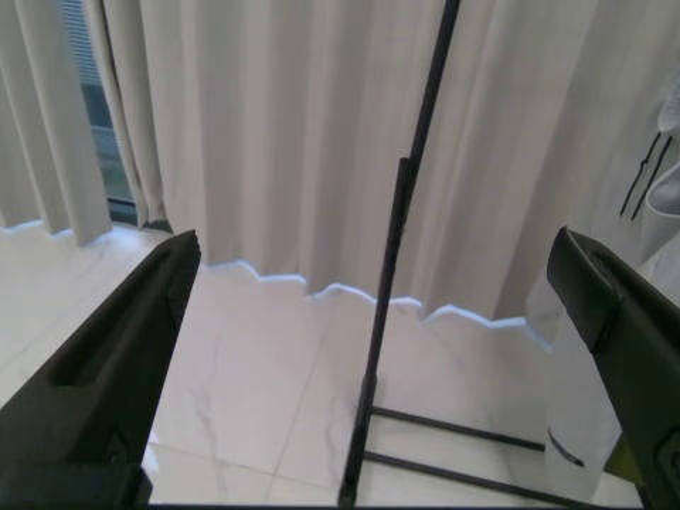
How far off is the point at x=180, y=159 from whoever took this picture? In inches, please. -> 63.2 inches
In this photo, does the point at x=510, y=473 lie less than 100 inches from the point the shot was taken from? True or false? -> True
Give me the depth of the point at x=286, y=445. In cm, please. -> 117.1 centimeters
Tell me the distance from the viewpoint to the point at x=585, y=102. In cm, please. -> 125.4 centimeters
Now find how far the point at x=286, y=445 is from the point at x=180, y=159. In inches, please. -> 39.9 inches
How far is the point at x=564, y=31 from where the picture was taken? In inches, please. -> 46.3 inches
